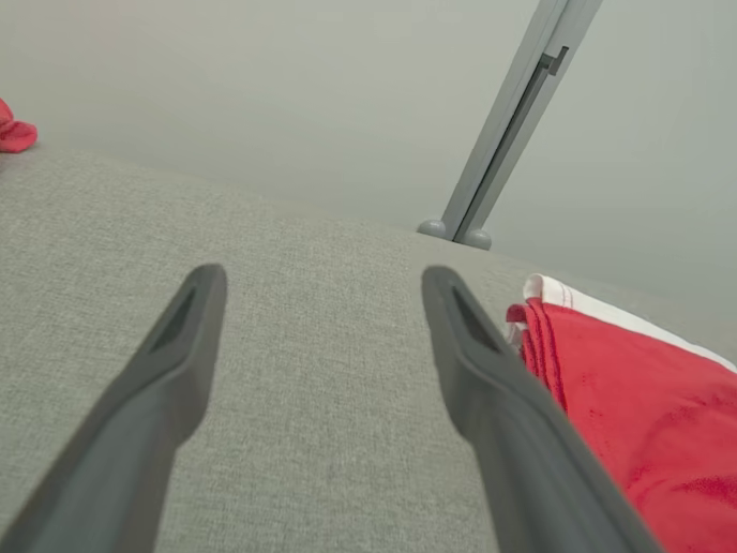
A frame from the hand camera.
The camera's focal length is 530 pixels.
### For this image, determine the depth of the garment @ (x=686, y=453).
A. 489 mm
B. 120 mm
C. 988 mm
D. 243 mm
D.

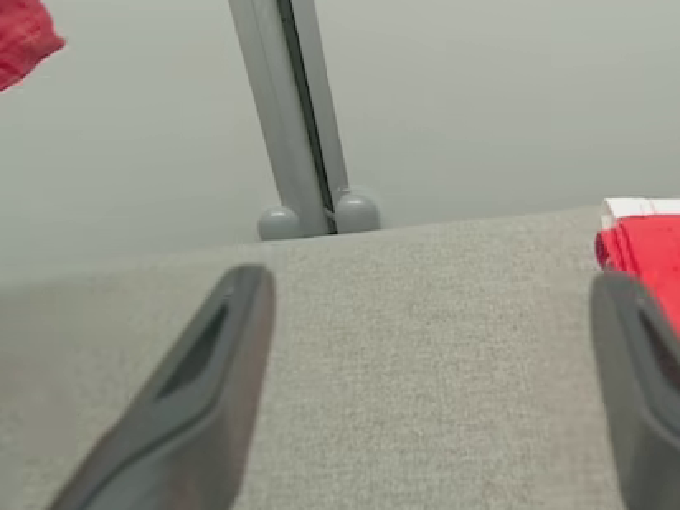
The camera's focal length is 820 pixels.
### For this image, determine the depth of pixel (x=314, y=245).
A. 1058 mm
B. 285 mm
C. 441 mm
D. 683 mm
C.

